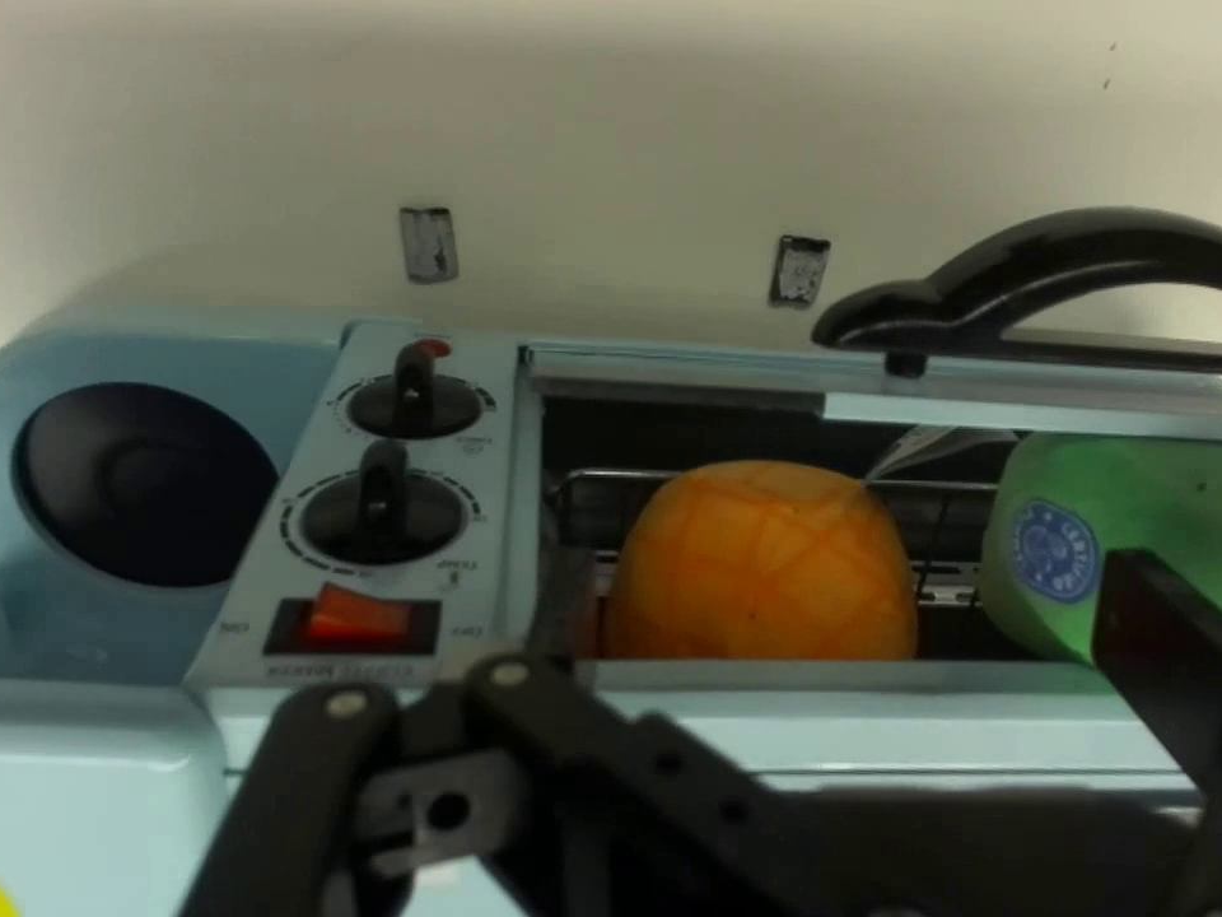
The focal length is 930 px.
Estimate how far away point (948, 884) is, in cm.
8.4
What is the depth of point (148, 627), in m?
0.349
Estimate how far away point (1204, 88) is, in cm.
32.7
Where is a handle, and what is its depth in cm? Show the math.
Position in the image: (1078, 252)
Endpoints: (1135, 367), (1146, 210)
Size in pixels = sqrt((1146 - 1135)^2 + (367 - 210)^2) = 157 px
True size: about 3.1 cm
Depth = focal length * true size / size in pixels = 930 * 3.1 / 157 = 18.4 cm
